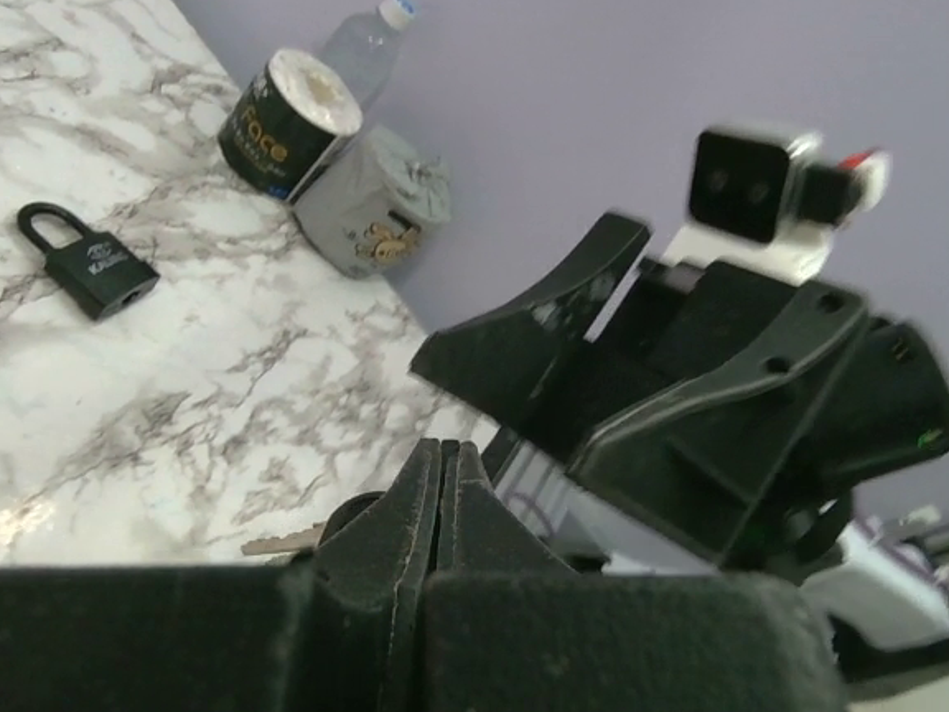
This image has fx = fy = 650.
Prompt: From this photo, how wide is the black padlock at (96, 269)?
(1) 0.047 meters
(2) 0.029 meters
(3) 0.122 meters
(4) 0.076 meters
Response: 1

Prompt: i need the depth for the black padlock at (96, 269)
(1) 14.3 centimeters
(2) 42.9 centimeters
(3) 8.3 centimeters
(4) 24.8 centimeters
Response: 2

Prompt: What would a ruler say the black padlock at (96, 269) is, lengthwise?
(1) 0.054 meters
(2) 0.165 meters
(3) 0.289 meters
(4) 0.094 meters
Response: 4

